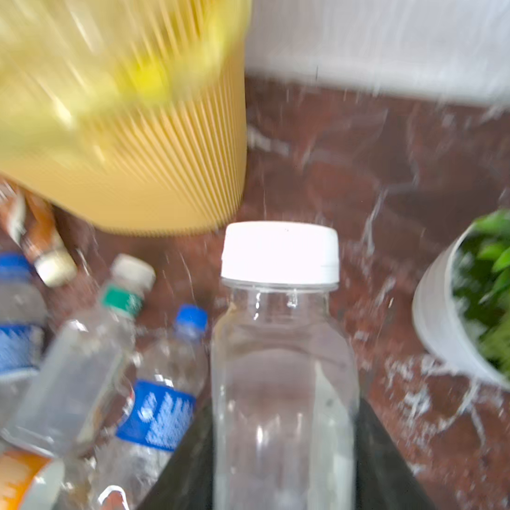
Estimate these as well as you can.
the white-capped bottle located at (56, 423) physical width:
6.5 cm
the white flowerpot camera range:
25.0 cm
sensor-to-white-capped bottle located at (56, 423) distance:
25.5 cm
